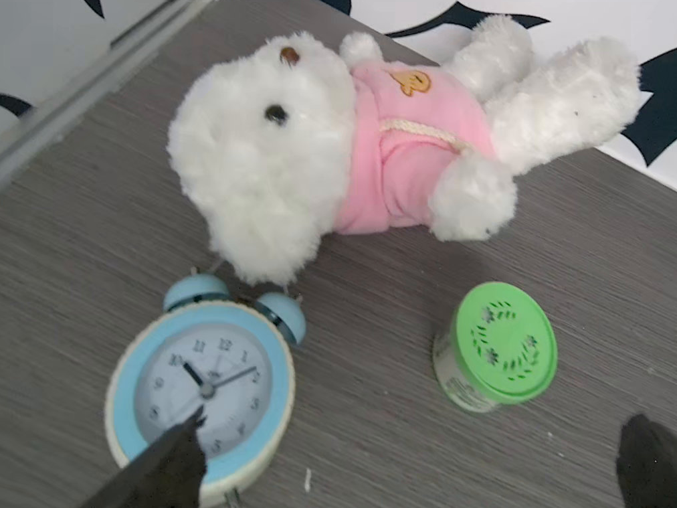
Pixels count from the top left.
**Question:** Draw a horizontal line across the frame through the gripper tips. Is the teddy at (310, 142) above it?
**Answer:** Yes.

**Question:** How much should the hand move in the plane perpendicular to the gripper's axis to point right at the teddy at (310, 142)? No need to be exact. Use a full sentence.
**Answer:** To aim the arm at the teddy, jog it 5 cm left and 0 cm up.

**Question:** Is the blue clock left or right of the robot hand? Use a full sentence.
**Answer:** Aligning the TCP with the blue clock requires a shift to the left.

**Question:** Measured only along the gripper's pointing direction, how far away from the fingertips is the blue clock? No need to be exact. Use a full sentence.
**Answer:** The blue clock lies ahead of the gripper tips, along the gripper axis, by 8 cm.

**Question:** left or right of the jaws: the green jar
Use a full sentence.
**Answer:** Relative to the end effector, the green jar falls on the right.

